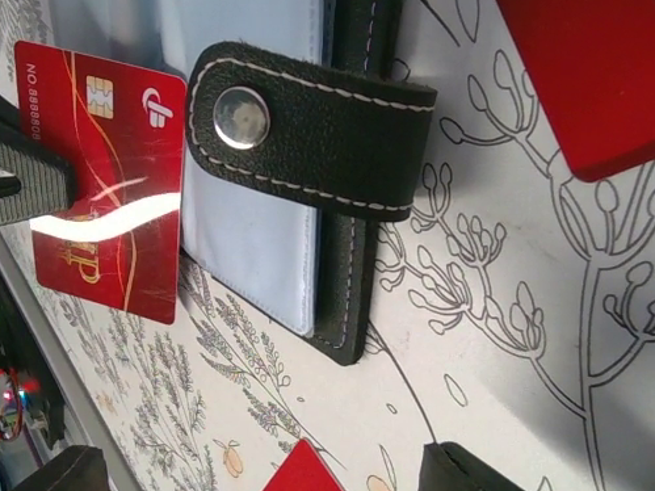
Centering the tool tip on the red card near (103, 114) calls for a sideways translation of 4.9 cm left.
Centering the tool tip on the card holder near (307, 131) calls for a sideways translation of 0.5 cm right.
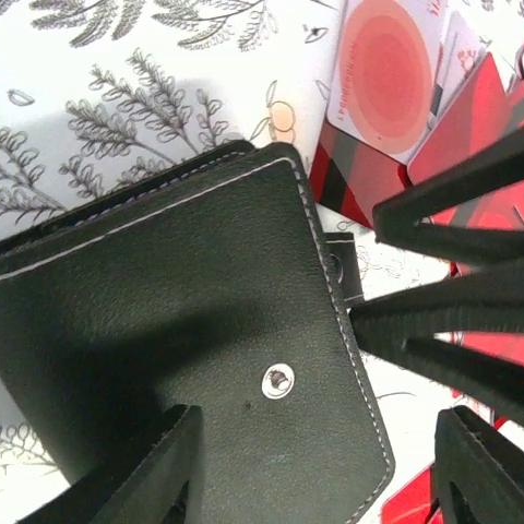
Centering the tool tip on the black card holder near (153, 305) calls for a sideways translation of 3.5 cm left.
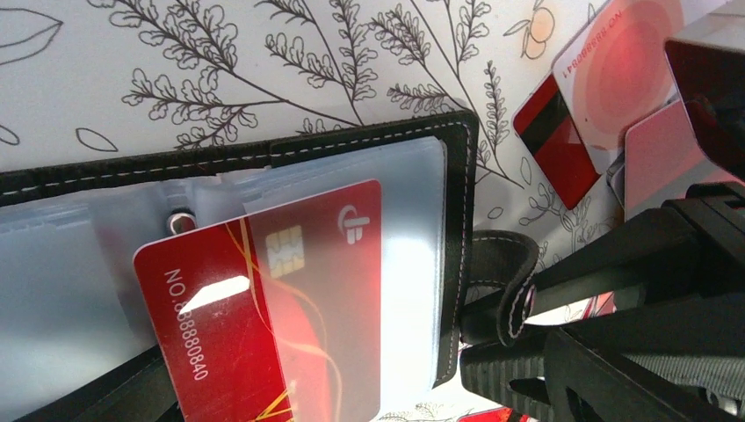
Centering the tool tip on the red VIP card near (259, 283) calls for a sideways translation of 2.7 cm left.
